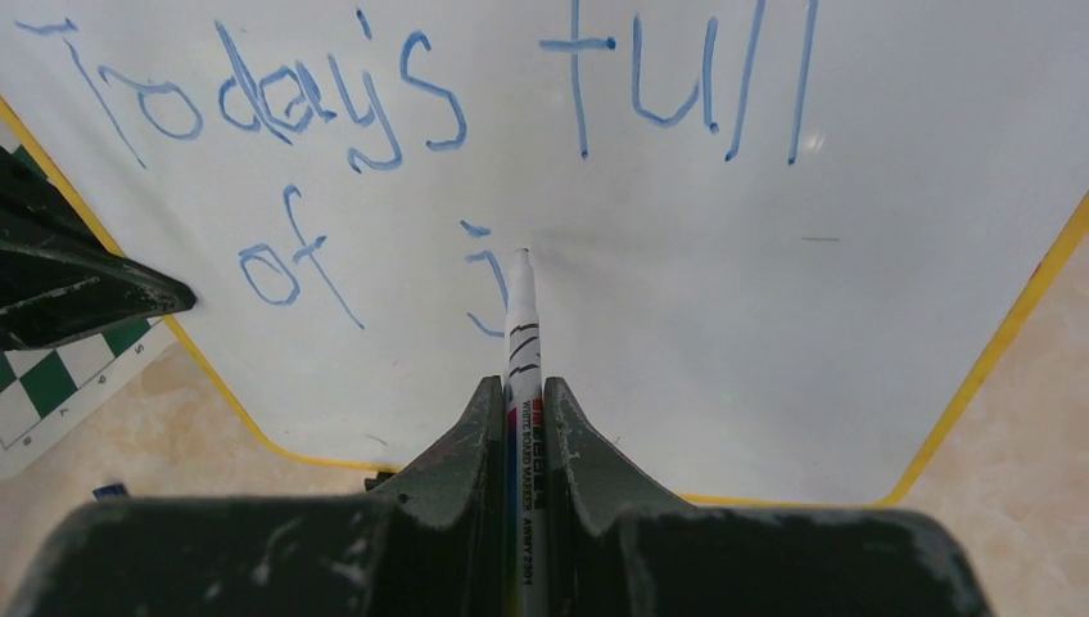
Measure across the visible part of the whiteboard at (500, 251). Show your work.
True span ≈ 33.3 cm
Edges: (125, 251), (1045, 251)
Span in pixels = 1045 - 125 = 920 px
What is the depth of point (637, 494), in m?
0.07
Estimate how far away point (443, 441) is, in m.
0.10
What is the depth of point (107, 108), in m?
0.18
